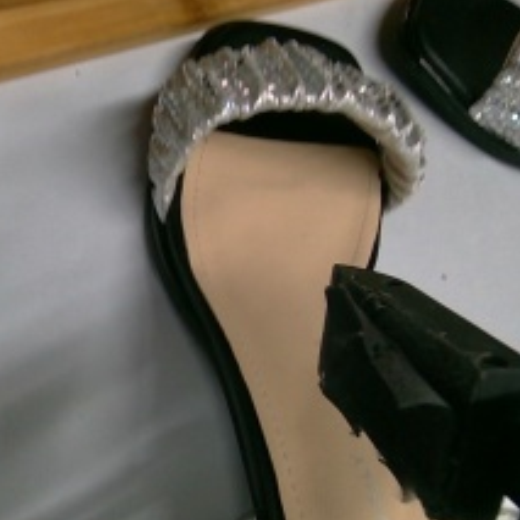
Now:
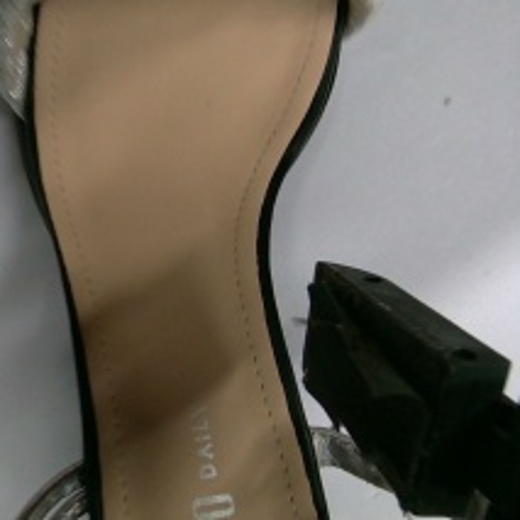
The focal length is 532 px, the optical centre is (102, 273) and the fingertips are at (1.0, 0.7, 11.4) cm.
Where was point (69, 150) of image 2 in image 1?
[210, 245]
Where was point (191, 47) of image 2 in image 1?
[289, 195]
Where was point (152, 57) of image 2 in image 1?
[264, 195]
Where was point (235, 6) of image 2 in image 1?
[313, 176]
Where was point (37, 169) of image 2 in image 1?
[184, 257]
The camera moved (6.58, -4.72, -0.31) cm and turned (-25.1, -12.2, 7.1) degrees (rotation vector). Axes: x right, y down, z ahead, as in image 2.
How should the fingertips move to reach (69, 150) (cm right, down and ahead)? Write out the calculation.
In image 1: (210, 245)
Lens distortion: small
With the camera's turn undone = (210, 245) rotated by (25.1, 12.2, -7.1) degrees = (341, -50)
Parallax in x = 341 - 69 = 272 px
Pixels from centre = 341 - 102 = 239 px
Depth = (focal length * move right - pixels from centre * move ahead) / parallax = (532 * 6.58 - 239 * (-0.31)) / 272 = (3500.56 - (-74.09)) / 272 = 3574.65 / 272 = 13.1 cm
Right of the camera = (x - centre x) * depth / focal length = (69 - 102) * 13.1 / 532 = -0.8 cm
Down from the camera = (y - centre y) * depth / focal length = (150 - 273) * 13.1 / 532 = -3.0 cm
Offset = (right, down, depth) - fingertips = (-0.8, -3.0, 13.1) - (1.0, 0.7, 11.4) = (-1.8, -3.7, 1.7) cm
Between the fingers? no
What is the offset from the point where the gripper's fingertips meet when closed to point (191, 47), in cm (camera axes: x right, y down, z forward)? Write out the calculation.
In image 1: (289, 195)
Lens distortion: small
With the camera's turn undone = (289, 195) rotated by (25.1, 12.2, -7.1) degrees = (456, -150)
Parallax in x = 456 - 191 = 265 px
Pixels from centre = 456 - 102 = 354 px
Depth = (focal length * move right - pixels from centre * move ahead) / parallax = (532 * 6.58 - 354 * (-0.31)) / 265 = (3500.56 - (-109.74)) / 265 = 3610.3 / 265 = 13.6 cm
Right of the camera = (x - centre x) * depth / focal length = (191 - 102) * 13.6 / 532 = 2.3 cm
Down from the camera = (y - centre y) * depth / focal length = (47 - 273) * 13.6 / 532 = -5.8 cm
Offset = (right, down, depth) - fingertips = (2.3, -5.8, 13.6) - (1.0, 0.7, 11.4) = (1.3, -6.5, 2.2) cm
Between the fingers? no
